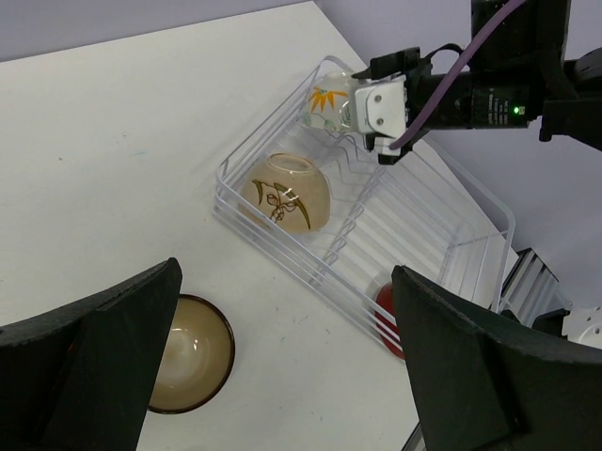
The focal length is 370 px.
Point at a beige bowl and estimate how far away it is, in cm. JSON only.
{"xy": [198, 362], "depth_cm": 40.5}
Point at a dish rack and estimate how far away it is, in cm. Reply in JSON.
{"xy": [406, 213], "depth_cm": 65.6}
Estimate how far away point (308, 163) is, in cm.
45.3
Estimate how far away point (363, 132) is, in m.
0.337
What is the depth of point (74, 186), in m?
0.430
